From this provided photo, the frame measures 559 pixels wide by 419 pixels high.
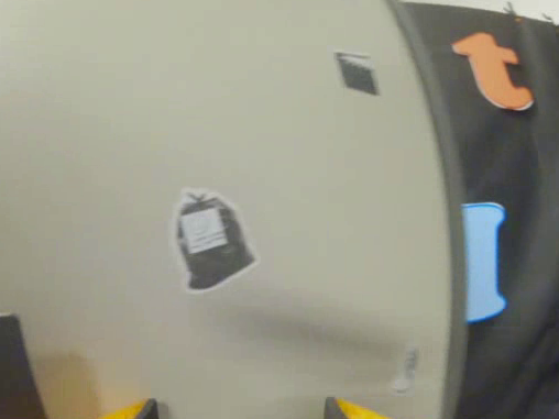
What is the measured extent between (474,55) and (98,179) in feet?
3.531

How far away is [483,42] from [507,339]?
0.957m

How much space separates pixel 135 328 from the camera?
12.0 cm

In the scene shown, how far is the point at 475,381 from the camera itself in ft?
2.495

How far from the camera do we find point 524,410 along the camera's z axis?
0.727m

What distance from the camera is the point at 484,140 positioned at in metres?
0.813

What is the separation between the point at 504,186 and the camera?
2.607 ft

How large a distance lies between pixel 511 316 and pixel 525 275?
0.126 meters

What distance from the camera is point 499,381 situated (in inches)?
29.51

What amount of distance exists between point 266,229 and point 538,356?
41.22 inches

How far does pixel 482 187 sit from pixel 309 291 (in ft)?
2.746

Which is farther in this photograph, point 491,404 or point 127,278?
point 491,404

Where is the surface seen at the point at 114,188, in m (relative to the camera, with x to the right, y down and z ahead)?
(-0.061, -0.011, 0.126)

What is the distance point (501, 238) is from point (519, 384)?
0.490 meters

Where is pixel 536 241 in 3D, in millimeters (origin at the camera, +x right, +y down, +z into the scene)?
(674, 63, 767)

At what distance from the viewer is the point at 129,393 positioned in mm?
114

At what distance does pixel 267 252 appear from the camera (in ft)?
0.449

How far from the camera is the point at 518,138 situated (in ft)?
2.614

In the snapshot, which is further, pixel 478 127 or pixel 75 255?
pixel 478 127

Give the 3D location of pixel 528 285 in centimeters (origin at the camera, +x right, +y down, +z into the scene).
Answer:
(65.8, 19.3, 76.0)
